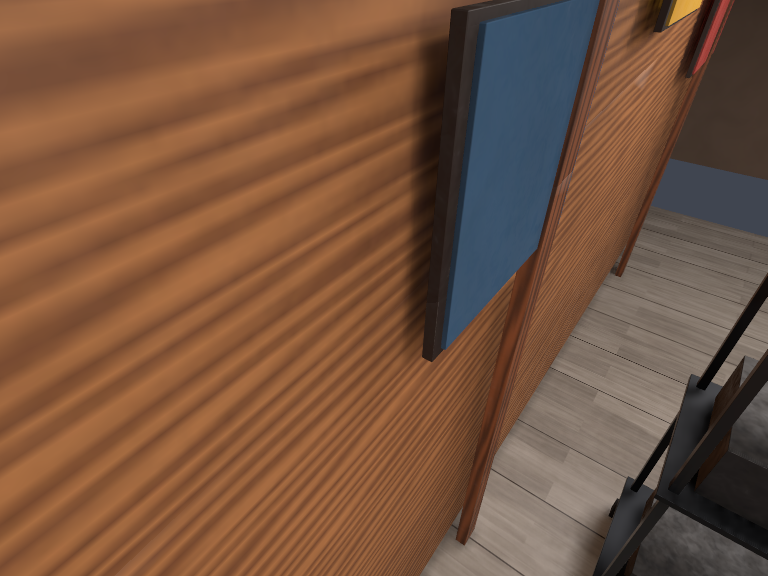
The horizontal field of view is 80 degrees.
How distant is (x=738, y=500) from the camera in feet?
4.321

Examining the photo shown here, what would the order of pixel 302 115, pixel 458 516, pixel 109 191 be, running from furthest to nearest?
1. pixel 458 516
2. pixel 302 115
3. pixel 109 191

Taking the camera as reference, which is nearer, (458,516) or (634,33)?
(634,33)

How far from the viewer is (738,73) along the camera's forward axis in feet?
16.929

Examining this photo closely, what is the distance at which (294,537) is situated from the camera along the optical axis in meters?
0.863

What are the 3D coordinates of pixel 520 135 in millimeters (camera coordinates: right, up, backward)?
(229, 256, -774)

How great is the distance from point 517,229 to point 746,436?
97.3 centimetres

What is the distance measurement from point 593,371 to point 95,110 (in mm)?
3246

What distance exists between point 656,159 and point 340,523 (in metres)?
3.724

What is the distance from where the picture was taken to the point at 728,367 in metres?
3.107

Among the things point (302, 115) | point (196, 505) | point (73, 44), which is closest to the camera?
point (73, 44)

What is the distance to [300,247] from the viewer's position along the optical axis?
56.4 cm

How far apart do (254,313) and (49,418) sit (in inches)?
8.52

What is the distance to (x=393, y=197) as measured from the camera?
693 millimetres

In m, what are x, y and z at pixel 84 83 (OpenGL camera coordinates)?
(-0.205, 0.140, -0.316)

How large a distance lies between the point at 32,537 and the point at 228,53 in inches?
18.26

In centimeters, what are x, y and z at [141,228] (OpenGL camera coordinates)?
(-20.4, 5.0, -38.9)

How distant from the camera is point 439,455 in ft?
5.037

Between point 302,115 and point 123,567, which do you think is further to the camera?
point 123,567

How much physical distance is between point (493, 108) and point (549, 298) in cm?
159.2

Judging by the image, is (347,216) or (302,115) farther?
(347,216)

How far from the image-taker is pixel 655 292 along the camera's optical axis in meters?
3.747

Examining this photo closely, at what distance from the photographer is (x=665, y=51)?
2105 millimetres
